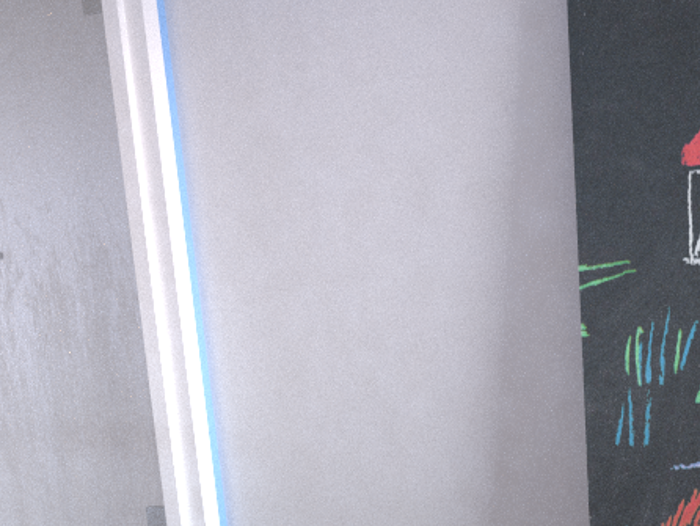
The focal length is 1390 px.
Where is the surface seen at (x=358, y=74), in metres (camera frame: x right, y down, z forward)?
(0.02, -0.46, 3.45)

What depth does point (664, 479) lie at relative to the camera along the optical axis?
2834 mm

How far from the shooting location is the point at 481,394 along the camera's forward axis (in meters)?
3.32

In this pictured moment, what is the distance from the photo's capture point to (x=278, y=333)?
371 cm

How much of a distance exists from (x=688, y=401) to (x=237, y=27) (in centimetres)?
159

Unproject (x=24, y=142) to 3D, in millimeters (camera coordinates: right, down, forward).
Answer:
(-965, -359, 4091)

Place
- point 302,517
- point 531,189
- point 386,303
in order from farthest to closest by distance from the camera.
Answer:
1. point 302,517
2. point 386,303
3. point 531,189

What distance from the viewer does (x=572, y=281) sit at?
3132 mm

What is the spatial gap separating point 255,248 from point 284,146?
0.30 m

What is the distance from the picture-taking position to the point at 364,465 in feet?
11.7

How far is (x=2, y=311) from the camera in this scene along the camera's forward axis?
4.23 meters

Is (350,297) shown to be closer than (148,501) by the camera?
Yes

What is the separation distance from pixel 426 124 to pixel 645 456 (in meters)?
0.96

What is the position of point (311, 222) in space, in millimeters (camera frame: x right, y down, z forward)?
(-100, -104, 3597)

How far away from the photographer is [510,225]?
322cm

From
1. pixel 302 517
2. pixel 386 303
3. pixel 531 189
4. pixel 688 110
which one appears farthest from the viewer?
pixel 302 517

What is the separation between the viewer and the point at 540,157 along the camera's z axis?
10.3 feet

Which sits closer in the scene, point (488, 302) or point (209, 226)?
point (488, 302)

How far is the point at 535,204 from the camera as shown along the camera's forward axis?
10.4 ft

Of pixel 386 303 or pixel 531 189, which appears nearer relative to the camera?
pixel 531 189

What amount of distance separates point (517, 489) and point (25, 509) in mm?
1737

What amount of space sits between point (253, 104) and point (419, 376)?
2.80 feet

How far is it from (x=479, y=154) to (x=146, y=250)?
1057 millimetres
